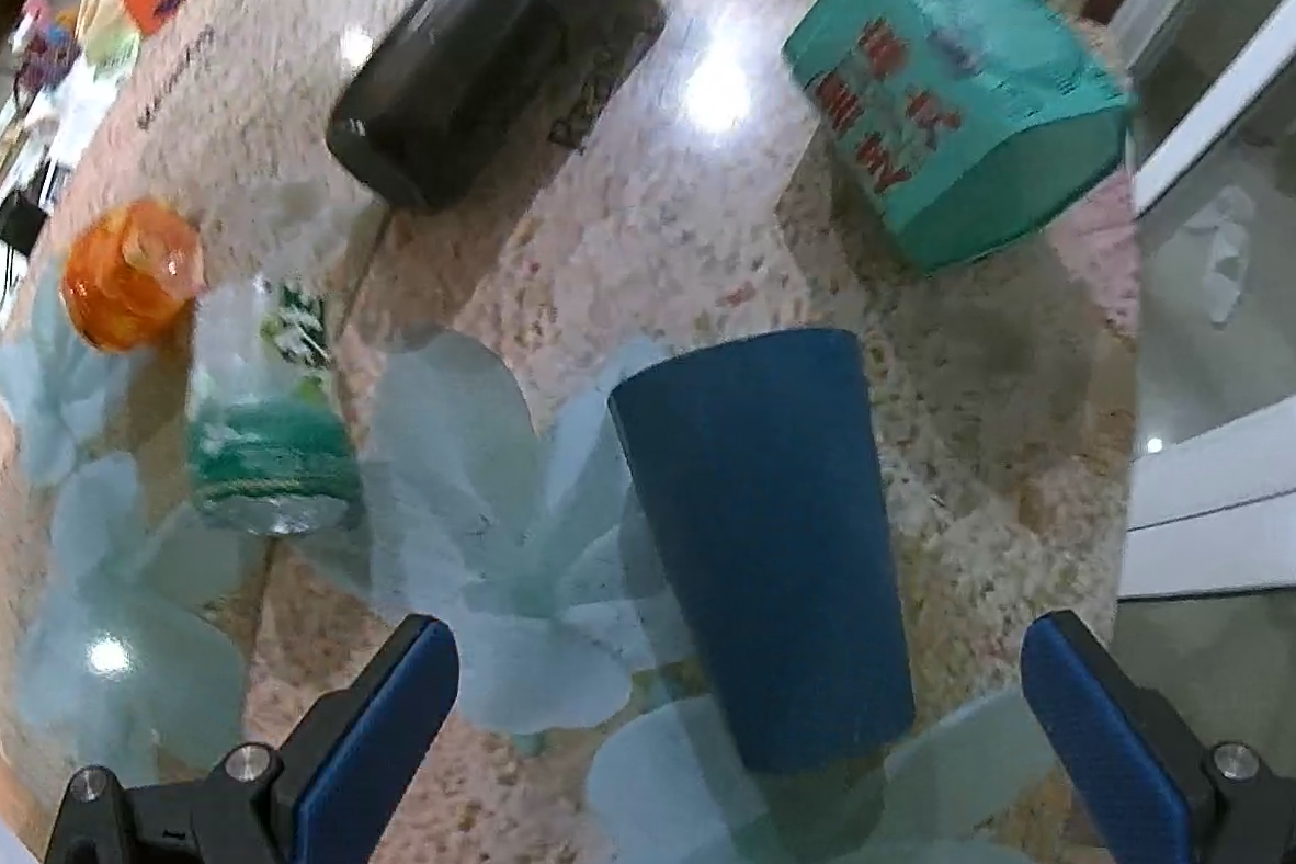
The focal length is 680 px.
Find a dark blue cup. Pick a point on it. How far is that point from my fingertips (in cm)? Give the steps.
Where the fingertips would meet: pixel (749, 610), depth ≈ 12.9 cm
Dark blue cup: pixel (766, 547), depth ≈ 16.5 cm
Ahead = object depth - fingertip depth = 16.5 - 12.9 = 3.6 cm
Right of the fingertips ≈ 0.5 cm
Down from the fingertips ≈ -0.6 cm
Total distance = √(ahead² + right² + down²) = √(3.6² + 0.5² + (-0.6)²) = 3.7 cm
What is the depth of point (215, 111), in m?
0.270
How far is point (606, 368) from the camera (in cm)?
24.2
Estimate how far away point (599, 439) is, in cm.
23.6
